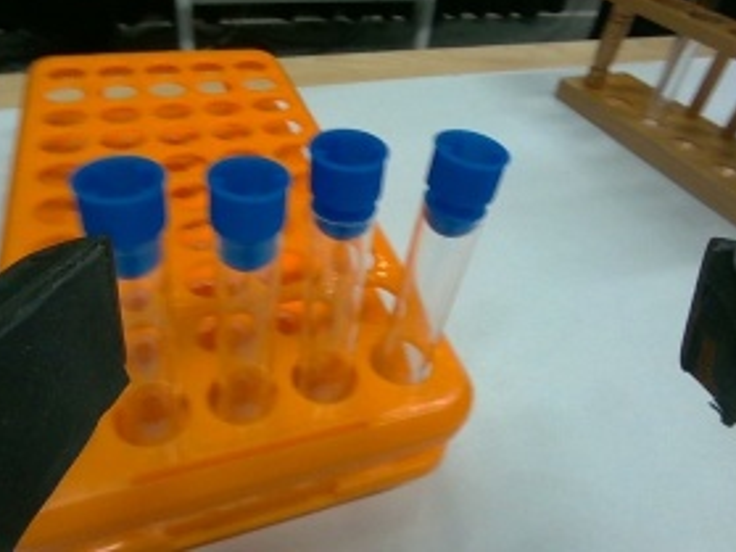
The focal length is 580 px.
Prompt: Suppose the blue-capped test tube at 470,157 is dragged straight away from the blue cap at 117,183. Which way does it move in the camera's view, right or left?
[A] right
[B] left
Response: A

Prompt: To move the blue cap at 117,183 toward the middle of the image, do I slide it right or left?
[A] right
[B] left
Response: A

